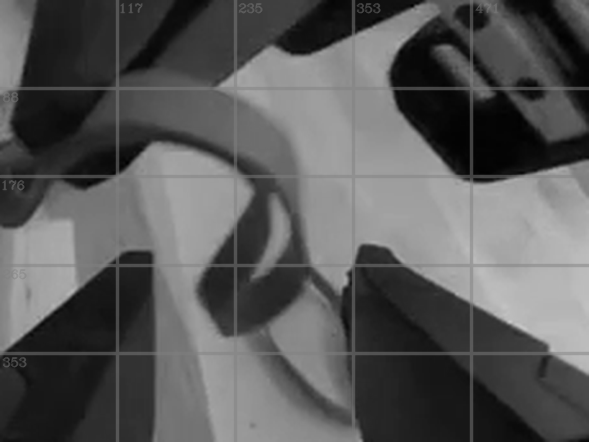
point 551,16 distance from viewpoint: 16.0cm.
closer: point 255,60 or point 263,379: Point 263,379.
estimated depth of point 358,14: 14.6cm.
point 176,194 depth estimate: 37.8cm.
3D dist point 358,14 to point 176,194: 24.2cm.
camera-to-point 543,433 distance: 6.6cm.
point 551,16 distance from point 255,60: 32.6cm.
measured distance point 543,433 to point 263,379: 25.9cm.
